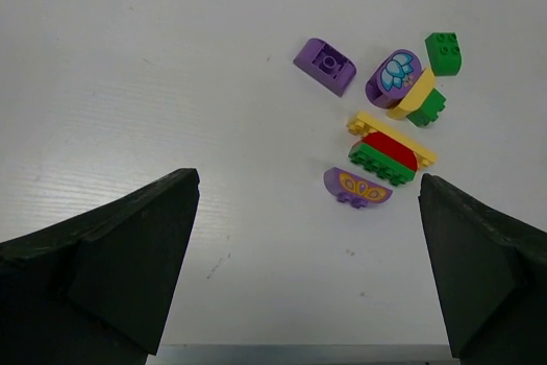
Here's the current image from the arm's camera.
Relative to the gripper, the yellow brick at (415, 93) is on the right.
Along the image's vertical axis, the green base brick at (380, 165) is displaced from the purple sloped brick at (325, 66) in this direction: down.
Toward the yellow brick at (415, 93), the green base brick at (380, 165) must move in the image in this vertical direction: up.
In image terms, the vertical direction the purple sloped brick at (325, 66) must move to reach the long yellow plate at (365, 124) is down.
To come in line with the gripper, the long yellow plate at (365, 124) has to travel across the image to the left.
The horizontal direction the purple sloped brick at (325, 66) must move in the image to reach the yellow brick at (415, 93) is right.
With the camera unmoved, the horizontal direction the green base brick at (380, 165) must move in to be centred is left.
